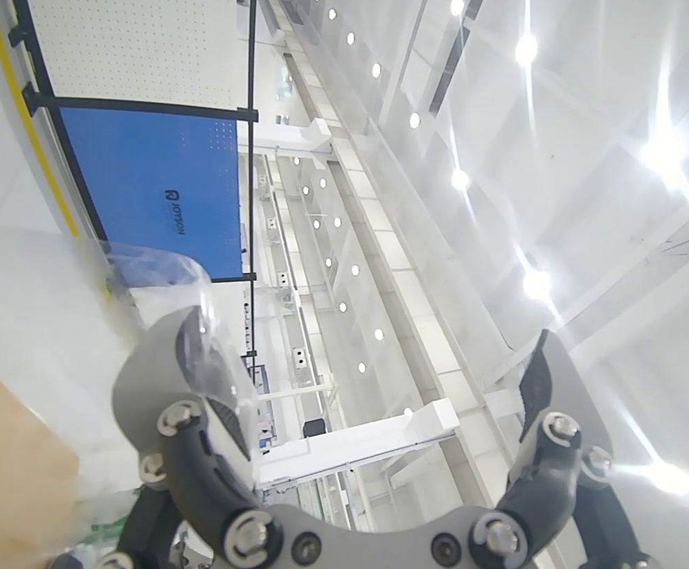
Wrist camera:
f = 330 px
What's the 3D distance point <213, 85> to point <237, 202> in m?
As the crow flies, point <213, 85> to point <237, 202> is 0.78 meters.
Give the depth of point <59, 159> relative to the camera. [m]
Point <59, 159> appears at a camera distance of 2.11 meters.
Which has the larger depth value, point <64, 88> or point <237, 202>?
Between point <64, 88> and point <237, 202>, the object deeper in the scene is point <237, 202>.
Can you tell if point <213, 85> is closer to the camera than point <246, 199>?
Yep.
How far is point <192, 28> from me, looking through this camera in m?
Measured from the camera, point <192, 28> is 1.80 meters away.
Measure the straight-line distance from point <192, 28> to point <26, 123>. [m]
The distance of point <192, 28> from point <26, 123> is about 1.00 meters.
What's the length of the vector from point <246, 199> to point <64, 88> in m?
The distance from point <246, 199> to point <64, 88> is 1.15 meters.
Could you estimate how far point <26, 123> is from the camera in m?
Point <26, 123> lies at roughly 1.82 meters from the camera.
